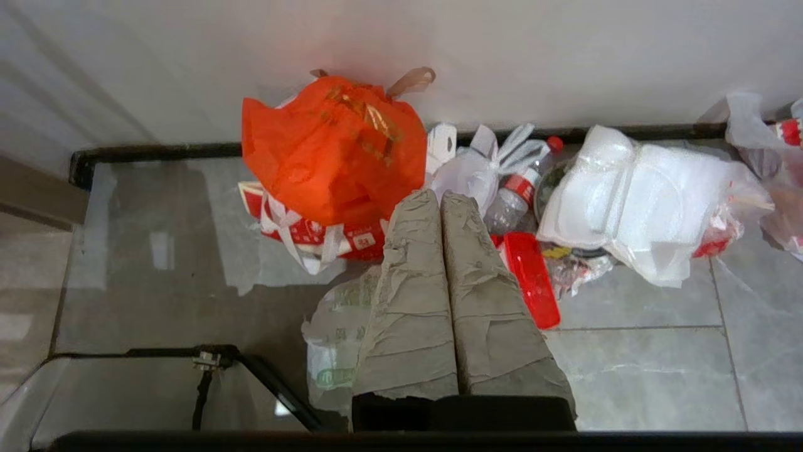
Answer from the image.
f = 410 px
Width-wise, the orange bag at pixel <332, 145> comes in at 239 mm.
Weighing the hallway against the trash bag at pixel <335, 339> for camera distance, the nearer is the trash bag.
Looking through the camera, the orange bag at pixel <332, 145> is about 500 mm away.
The Euclidean distance from the hallway to the trash bag at pixel <335, 339> measures 501 mm.
The distance between the lens and the red box is 676 mm.
